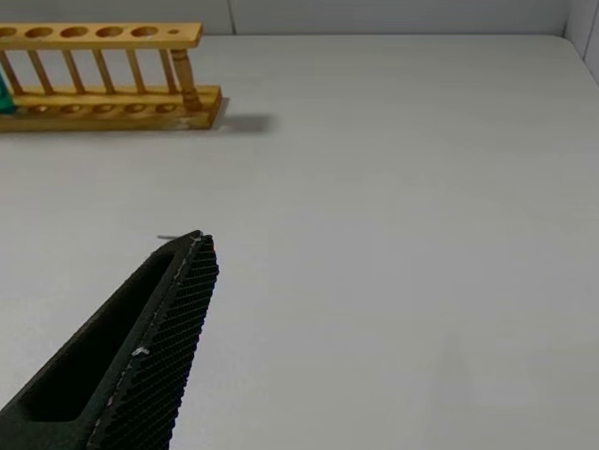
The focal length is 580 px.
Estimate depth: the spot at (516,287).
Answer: About 15.5 in from the camera.
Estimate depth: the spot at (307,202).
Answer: About 19.1 in from the camera.
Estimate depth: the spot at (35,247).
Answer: About 16.8 in from the camera.
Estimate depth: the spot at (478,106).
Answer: About 24.6 in from the camera.
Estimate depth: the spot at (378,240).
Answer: About 17.4 in from the camera.
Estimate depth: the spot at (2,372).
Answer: About 12.6 in from the camera.
